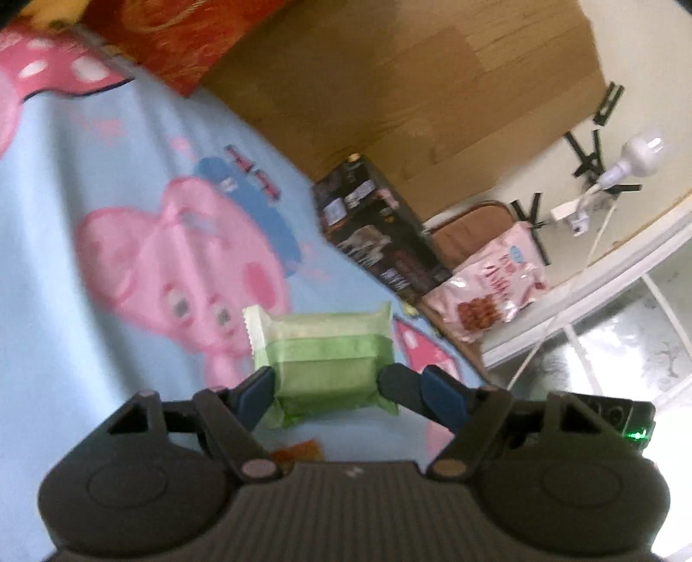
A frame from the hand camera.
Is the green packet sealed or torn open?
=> The green packet looks sealed.
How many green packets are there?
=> One
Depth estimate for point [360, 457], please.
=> approximately 20.8 cm
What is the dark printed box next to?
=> The dark printed box is next to a pink snack bag.
